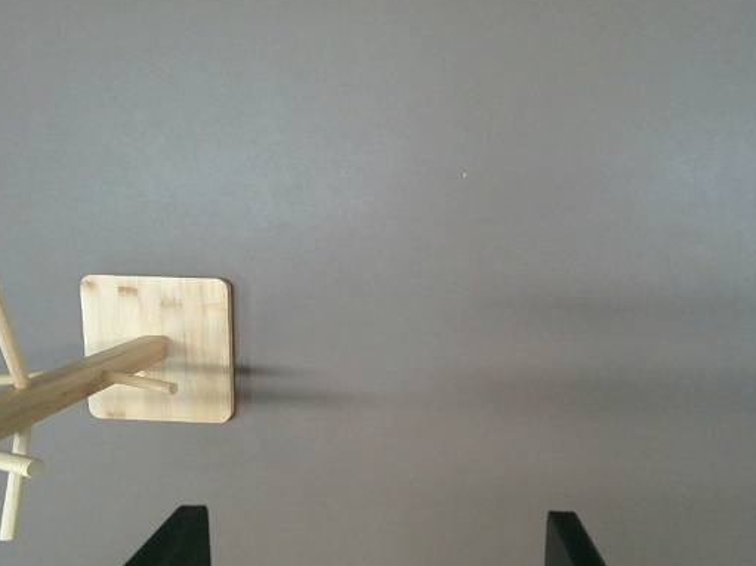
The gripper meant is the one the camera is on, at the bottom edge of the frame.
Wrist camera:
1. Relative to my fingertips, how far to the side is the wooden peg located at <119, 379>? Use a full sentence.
The horizontal offset in the image from the tool tip to the wooden peg located at <119, 379> is 241 mm to the left.
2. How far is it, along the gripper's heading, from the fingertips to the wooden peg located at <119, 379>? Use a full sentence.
The remaining forward travel before the fingers are even with the wooden peg located at <119, 379> is 319 mm.
